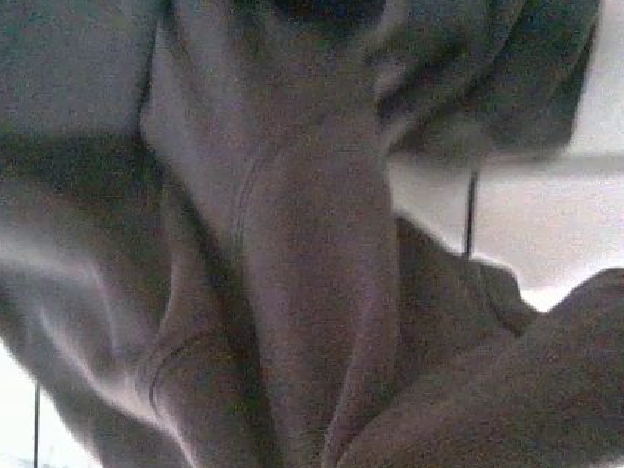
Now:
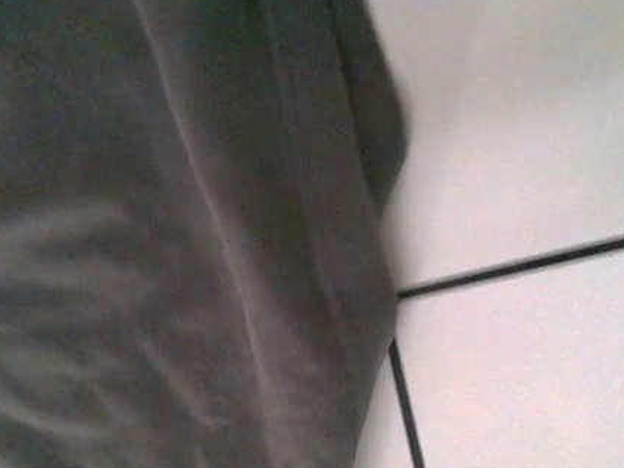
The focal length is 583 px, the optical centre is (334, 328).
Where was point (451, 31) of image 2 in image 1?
out of view
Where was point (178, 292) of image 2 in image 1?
[526, 121]
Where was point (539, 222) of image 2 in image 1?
out of view
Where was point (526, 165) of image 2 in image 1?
out of view
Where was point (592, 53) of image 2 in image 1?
out of view
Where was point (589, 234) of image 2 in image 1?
out of view
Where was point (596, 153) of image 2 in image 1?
out of view
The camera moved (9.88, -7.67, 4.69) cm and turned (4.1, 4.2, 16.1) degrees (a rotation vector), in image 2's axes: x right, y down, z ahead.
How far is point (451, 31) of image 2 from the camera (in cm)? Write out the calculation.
Match in image 1: out of view, so can't triangulate
Depth ≈ 17.7 cm
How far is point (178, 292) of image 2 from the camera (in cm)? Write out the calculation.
Match in image 1: (526, 121)
Lens distortion: small
Without the rotation = (526, 121) rotated by (-4.1, -4.2, -16.1) degrees = (420, 133)
Shift in x = 420 - 178 = 242 px
Pixels from centre = 420 - 334 = 86 px
Depth = (focal length * move right - pixels from centre * move ahead) / shift = (583 * 9.88 - 86 * 4.69) / 242 = (5760.04 - 403.34) / 242 = 5356.7 / 242 = 22.1 cm
